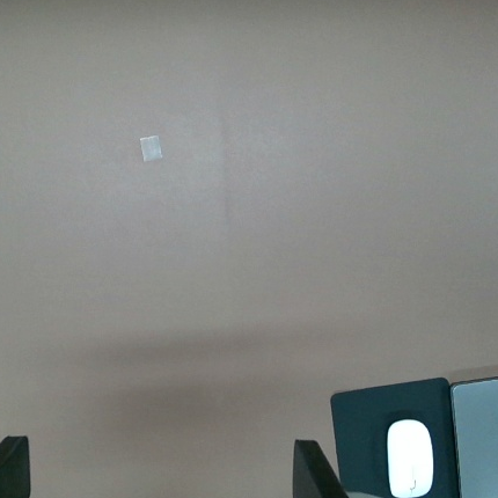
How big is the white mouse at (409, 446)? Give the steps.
Actual size ≈ 11.0 cm
Edges: (408, 419), (412, 497)
Size in the image = √((412 − 408)² + (497 − 419)²) = 78 px
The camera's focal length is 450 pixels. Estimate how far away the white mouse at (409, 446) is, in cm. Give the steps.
Distance from the camera = focal length × actual size ÷ size in the image = 450 × 11.0 ÷ 78 = 63.5 cm
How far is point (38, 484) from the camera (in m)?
0.63
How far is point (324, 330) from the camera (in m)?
0.60
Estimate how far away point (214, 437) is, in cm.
62.0
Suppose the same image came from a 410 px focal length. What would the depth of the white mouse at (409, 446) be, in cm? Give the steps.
Distance from the camera = focal length × actual size ÷ size in the image = 410 × 11.0 ÷ 78 = 57.8 cm
